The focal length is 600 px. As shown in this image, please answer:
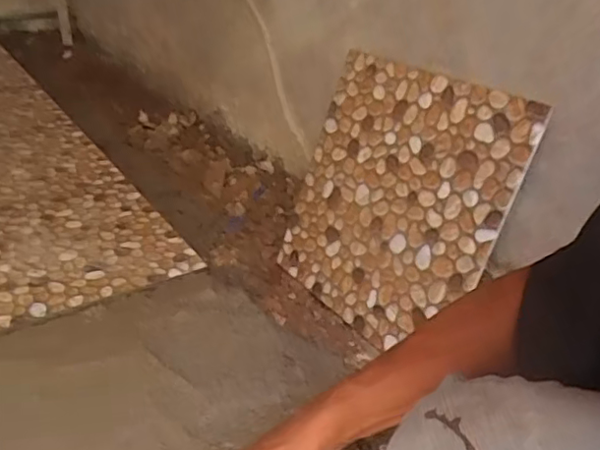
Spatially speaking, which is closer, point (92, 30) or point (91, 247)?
point (91, 247)

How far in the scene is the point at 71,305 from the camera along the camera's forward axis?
2.974 feet

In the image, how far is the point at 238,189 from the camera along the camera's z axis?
131.5cm

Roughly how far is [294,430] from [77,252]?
688 millimetres

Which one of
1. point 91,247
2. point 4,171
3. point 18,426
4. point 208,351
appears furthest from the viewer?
point 4,171

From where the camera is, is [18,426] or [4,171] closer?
[18,426]

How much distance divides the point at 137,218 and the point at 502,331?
834 millimetres

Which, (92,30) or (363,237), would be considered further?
(92,30)

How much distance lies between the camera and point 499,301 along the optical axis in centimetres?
46.0

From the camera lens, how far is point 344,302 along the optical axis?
0.947 m

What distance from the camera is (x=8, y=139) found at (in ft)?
4.809

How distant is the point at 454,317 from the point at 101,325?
576mm

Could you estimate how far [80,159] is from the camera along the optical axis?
1.365 m

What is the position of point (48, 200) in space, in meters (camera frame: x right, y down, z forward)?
(-0.495, -0.048, 1.186)

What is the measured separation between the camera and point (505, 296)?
0.459m

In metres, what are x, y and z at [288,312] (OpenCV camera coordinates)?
(-0.018, 0.140, 0.958)

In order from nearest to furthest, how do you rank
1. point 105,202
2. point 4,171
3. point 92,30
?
point 105,202, point 4,171, point 92,30

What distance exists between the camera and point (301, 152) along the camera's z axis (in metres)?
1.250

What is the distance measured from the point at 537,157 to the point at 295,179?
652 mm

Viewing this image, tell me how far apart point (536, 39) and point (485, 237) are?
242mm

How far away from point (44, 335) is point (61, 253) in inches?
8.64

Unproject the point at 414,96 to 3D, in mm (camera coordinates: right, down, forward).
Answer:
(166, -186, 871)

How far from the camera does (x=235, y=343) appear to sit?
0.832 metres
